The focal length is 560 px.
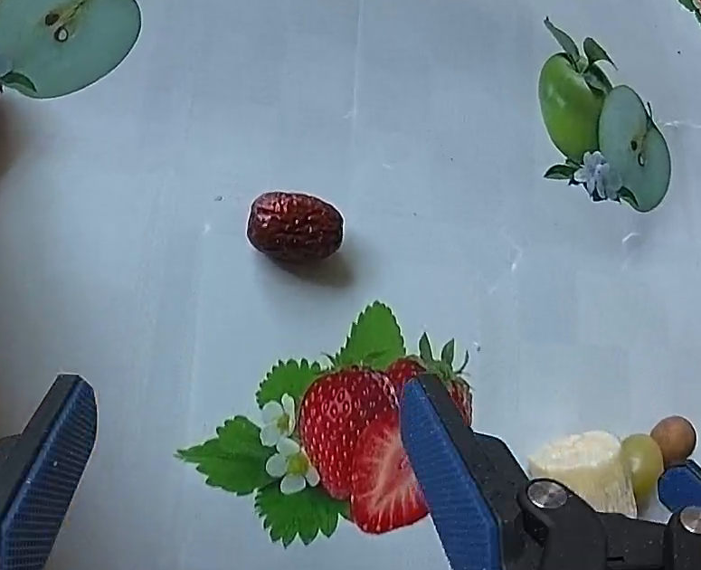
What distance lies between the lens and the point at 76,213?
0.522 ft

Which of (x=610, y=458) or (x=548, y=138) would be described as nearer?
(x=610, y=458)

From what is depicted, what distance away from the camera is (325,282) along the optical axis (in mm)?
181

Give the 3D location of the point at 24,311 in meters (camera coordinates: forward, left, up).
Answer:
(0.148, 0.097, -0.010)

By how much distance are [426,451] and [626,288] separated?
16.6 cm

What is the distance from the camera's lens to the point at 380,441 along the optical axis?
0.576 feet

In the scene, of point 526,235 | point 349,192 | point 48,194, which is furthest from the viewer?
point 526,235

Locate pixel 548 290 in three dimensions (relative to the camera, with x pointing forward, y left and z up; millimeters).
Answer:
(209, -78, -3)

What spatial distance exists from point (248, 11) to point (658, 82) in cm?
21.7

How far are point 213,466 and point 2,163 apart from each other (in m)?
0.119

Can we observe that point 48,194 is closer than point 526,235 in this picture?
Yes

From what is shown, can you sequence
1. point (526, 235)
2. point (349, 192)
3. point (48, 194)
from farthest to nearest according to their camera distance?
point (526, 235), point (349, 192), point (48, 194)

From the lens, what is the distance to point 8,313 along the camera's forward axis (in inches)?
5.75

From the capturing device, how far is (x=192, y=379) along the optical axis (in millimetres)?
161

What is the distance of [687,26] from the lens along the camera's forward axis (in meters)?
0.276

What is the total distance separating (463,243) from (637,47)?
0.544 feet

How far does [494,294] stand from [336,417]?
0.073 meters

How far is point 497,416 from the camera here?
7.52 inches

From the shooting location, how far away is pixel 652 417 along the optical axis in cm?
21.3

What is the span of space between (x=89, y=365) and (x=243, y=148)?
86 mm

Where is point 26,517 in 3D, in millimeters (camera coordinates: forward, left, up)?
(68, 46, -36)

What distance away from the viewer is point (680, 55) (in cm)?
26.7
